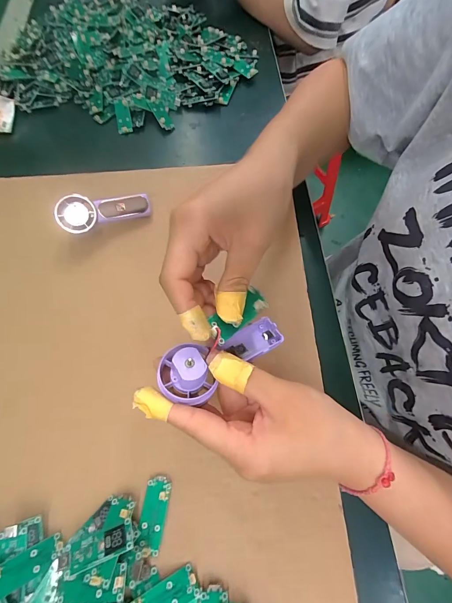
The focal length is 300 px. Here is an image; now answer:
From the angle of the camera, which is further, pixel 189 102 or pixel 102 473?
pixel 189 102

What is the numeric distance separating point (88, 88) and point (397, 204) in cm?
43.2

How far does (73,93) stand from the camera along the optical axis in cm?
41.6

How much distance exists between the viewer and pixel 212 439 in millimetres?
171

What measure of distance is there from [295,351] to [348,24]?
0.635 metres

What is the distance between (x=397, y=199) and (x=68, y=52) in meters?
0.477

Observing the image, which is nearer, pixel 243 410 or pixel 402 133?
pixel 243 410

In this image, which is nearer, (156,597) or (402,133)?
(156,597)

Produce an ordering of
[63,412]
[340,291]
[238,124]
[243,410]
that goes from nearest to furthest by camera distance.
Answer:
1. [243,410]
2. [63,412]
3. [340,291]
4. [238,124]

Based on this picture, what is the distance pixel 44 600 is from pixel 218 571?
0.122m

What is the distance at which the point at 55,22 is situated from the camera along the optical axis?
436 millimetres

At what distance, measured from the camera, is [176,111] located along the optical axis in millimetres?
412

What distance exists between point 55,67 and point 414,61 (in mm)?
457

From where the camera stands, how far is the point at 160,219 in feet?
1.099

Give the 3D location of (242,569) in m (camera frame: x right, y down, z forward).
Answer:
(0.012, 0.196, 0.219)

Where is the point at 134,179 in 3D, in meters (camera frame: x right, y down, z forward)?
(-0.110, -0.148, 0.362)

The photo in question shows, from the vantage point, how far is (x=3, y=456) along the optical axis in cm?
25.6

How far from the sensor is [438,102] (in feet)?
0.702

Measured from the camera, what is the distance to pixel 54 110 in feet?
1.383

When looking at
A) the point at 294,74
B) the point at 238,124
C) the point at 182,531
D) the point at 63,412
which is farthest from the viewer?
the point at 294,74

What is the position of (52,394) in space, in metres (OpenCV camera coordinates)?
(-0.163, 0.087, 0.281)

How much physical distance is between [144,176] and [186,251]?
24.0 centimetres

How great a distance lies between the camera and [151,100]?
0.403 meters
